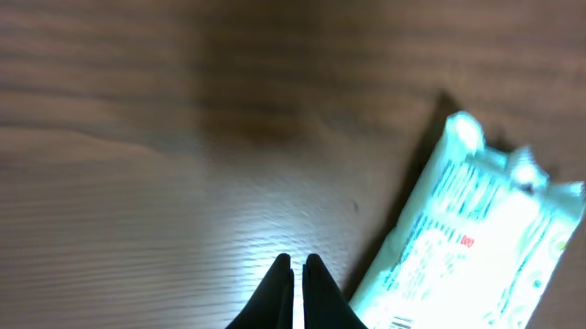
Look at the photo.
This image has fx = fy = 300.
Judge whether the spot at (x=25, y=60) lies more than 5.9 centimetres away from the camera.
Options: Yes | No
Yes
Can you tell how far the spot at (x=569, y=73) is from the camera?
Options: 3 centimetres | 7 centimetres | 14 centimetres | 31 centimetres
14 centimetres
How far does the camera sit from the spot at (x=569, y=66)?
Options: 30 centimetres | 21 centimetres | 14 centimetres | 10 centimetres
14 centimetres
